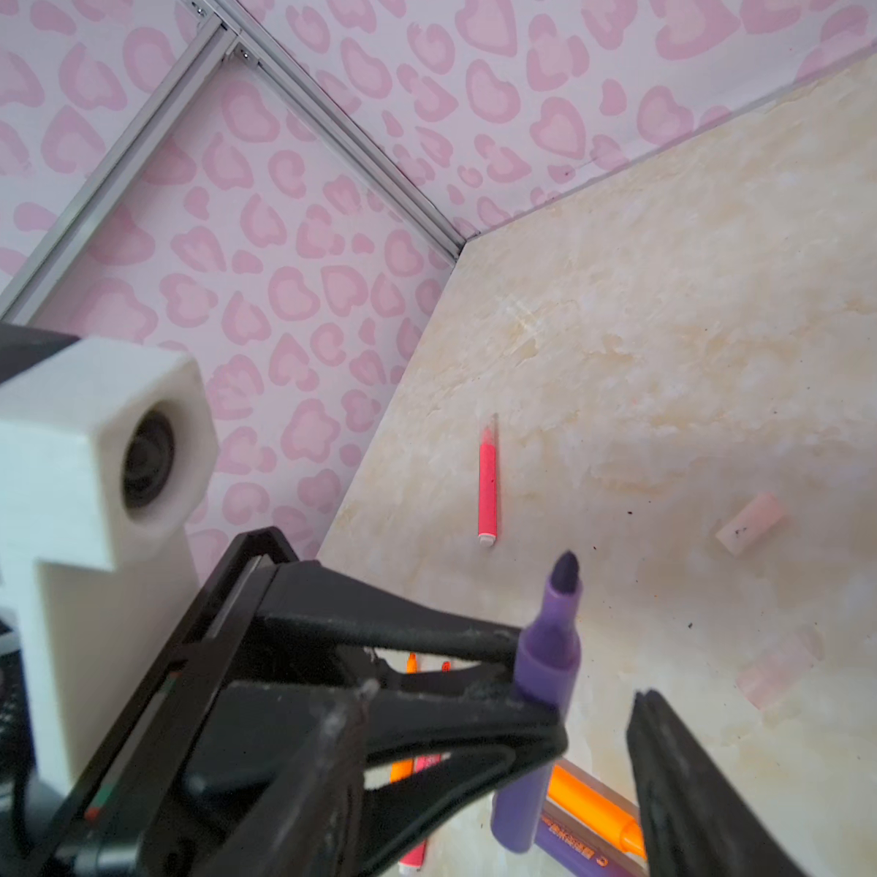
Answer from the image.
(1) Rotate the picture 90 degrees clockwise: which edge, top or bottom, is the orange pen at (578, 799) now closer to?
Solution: bottom
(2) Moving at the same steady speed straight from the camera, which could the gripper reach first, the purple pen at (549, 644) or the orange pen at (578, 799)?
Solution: the purple pen
